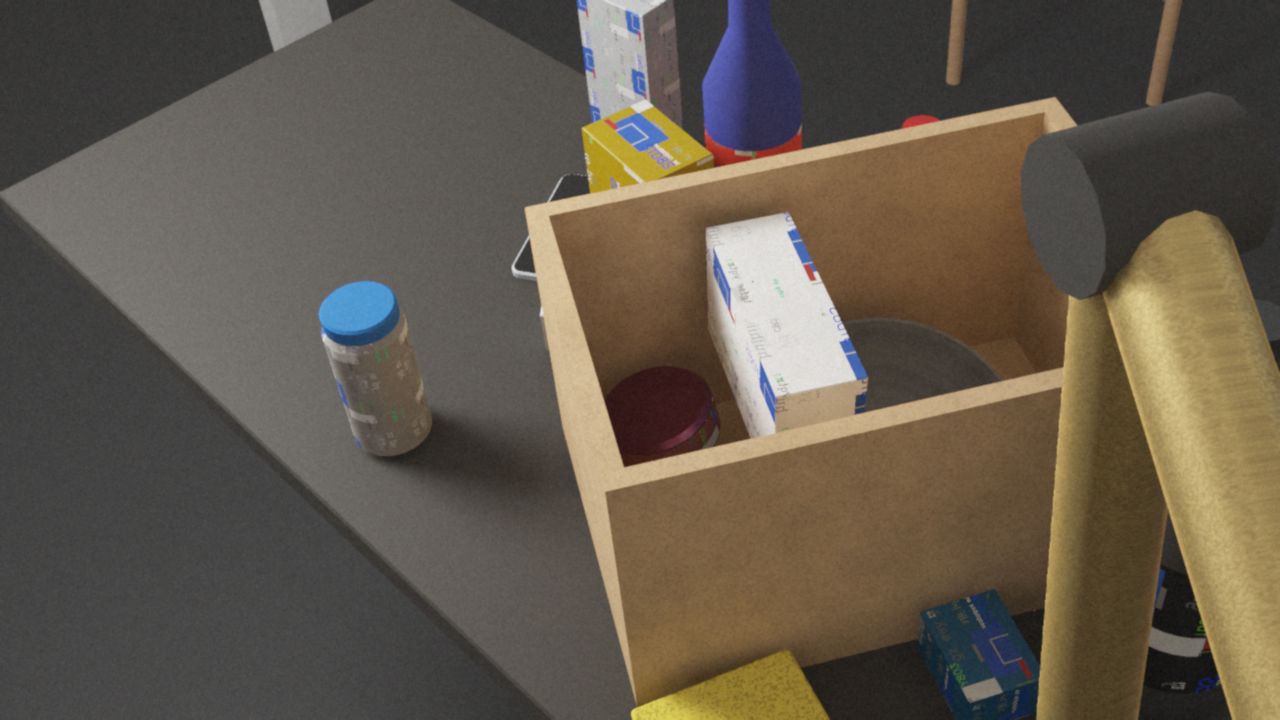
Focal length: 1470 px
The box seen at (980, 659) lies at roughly 922 mm from the camera.
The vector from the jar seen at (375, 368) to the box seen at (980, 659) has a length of 467 mm.
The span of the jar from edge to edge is 60 mm.
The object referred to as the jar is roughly 140 mm long.
